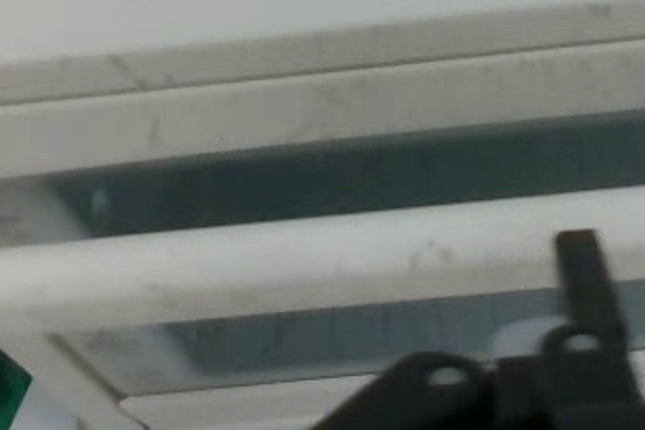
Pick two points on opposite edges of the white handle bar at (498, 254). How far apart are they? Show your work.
Actual size ≈ 2.1 cm
Edge pixels: (494, 201), (502, 292)
Size in pixels = √((502 - 494)² + (292 - 201)²) = 91 px
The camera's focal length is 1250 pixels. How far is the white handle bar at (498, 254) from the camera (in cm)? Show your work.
Depth = focal length × actual size / size in pixels = 1250 × 2.1 / 91 = 28.8 cm
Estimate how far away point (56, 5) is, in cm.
29.7
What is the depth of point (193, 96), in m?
0.299
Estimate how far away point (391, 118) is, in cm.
30.9
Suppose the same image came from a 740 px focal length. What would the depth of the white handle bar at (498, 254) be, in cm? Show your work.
Depth = focal length × actual size / size in pixels = 740 × 2.1 / 91 = 17.1 cm
